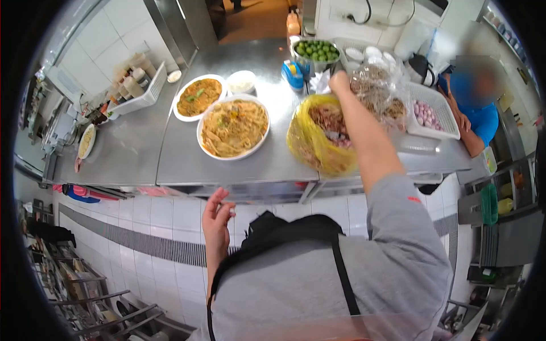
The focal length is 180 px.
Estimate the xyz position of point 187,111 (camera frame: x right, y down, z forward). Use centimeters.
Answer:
(-35.0, -21.3, 56.0)

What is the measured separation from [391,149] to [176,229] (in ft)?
5.359

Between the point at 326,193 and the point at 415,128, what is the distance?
0.765m

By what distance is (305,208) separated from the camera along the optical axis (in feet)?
4.400

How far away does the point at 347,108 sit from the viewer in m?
0.362

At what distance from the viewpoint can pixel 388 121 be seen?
443mm

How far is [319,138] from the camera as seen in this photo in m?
0.414

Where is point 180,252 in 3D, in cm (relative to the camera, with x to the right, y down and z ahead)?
(-90.7, 75.3, 125.2)

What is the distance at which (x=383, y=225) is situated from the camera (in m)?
0.182

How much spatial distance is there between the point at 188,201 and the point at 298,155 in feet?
4.401

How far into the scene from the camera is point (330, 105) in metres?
0.451

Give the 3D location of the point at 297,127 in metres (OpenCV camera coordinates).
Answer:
(0.042, -0.108, 0.451)

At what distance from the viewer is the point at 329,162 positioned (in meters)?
0.439

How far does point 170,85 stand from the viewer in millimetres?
642

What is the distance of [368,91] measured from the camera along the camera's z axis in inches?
15.93
